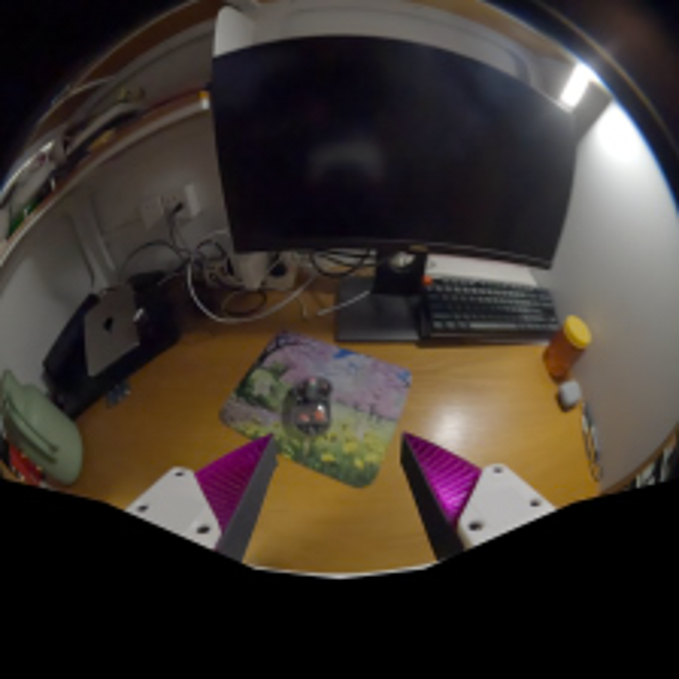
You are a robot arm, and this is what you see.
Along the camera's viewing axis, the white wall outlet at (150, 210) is 49.0 cm out.
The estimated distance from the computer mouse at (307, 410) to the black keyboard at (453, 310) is 31.5 cm.
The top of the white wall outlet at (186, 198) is 24.9 cm above the table.
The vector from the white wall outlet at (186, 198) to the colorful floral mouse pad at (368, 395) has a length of 59.8 cm.
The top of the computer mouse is 3.5 cm above the table.
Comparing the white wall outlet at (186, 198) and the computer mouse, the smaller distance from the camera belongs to the computer mouse.
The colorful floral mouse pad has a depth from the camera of 41.6 cm.
